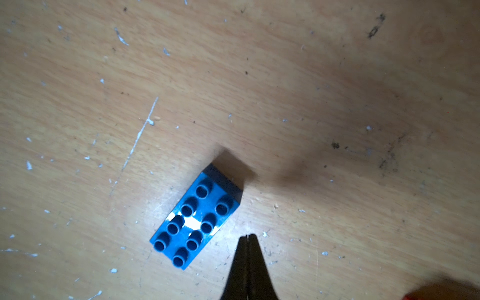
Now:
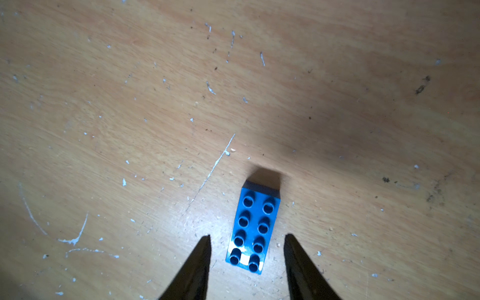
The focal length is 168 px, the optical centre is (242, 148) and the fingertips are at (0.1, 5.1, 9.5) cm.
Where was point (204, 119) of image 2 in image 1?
[118, 79]
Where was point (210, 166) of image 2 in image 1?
[132, 139]
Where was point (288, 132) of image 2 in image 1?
[222, 91]
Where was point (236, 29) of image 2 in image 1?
out of view
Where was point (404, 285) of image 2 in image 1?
[355, 262]
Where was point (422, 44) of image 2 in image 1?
out of view
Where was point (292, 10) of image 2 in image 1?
out of view
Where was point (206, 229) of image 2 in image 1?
[135, 216]
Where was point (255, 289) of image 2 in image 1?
[198, 278]
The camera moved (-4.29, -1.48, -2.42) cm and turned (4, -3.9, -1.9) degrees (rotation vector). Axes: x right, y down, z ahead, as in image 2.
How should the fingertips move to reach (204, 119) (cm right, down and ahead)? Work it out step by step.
Match in image 1: (118, 79)
Lens distortion: small
Without the rotation = (118, 79) rotated by (-4, 3.9, 1.9) degrees = (140, 91)
Parallax in x = 140 - 204 = -64 px
Pixels from centre = 140 - 242 = -102 px
Depth = (focal length × move right - pixels from centre × move ahead) / parallax = (168 × (-4.29) - (-102) × (-2.42)) / (-64) = (-720.72 - 246.84) / (-64) = -967.56 / (-64) = 15.1 cm
Right of the camera = (x - centre x) × depth / focal length = (204 - 242) × 15.1 / 168 = -3.4 cm
Down from the camera = (y - centre y) × depth / focal length = (119 - 148) × 15.1 / 168 = -2.6 cm
Offset = (right, down, depth) - fingertips = (-3.4, -2.6, 15.1) - (0.1, 5.1, 9.5) = (-3.5, -7.7, 5.6) cm
Would closing now pinch that exact spot? no
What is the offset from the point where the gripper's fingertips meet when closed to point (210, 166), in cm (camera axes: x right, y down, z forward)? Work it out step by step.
Match in image 1: (132, 139)
Lens distortion: small
Without the rotation = (132, 139) rotated by (-4, 3.9, 1.9) degrees = (148, 148)
Parallax in x = 148 - 210 = -62 px
Pixels from centre = 148 - 242 = -94 px
Depth = (focal length × move right - pixels from centre × move ahead) / parallax = (168 × (-4.29) - (-94) × (-2.42)) / (-62) = (-720.72 - 227.48) / (-62) = -948.2 / (-62) = 15.3 cm
Right of the camera = (x - centre x) × depth / focal length = (210 - 242) × 15.3 / 168 = -2.9 cm
Down from the camera = (y - centre y) × depth / focal length = (166 - 148) × 15.3 / 168 = 1.6 cm
Offset = (right, down, depth) - fingertips = (-2.9, 1.6, 15.3) - (0.1, 5.1, 9.5) = (-3.0, -3.5, 5.8) cm
Would closing now pinch that exact spot? no
